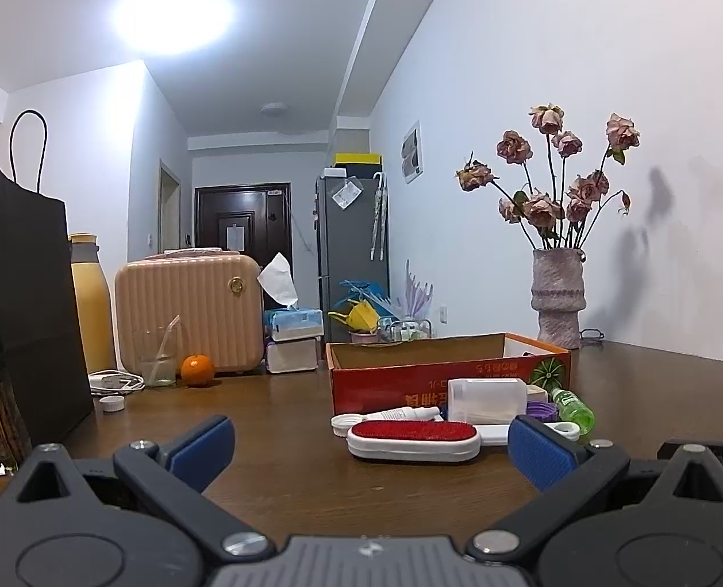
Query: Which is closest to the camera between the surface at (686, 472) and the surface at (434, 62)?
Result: the surface at (686, 472)
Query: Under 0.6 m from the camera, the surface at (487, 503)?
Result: yes
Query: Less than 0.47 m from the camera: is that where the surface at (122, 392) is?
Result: no
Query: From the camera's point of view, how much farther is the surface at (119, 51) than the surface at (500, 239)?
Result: 0.82 m
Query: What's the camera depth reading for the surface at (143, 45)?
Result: 2.46 m
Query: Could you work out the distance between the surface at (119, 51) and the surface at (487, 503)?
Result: 3.50 m
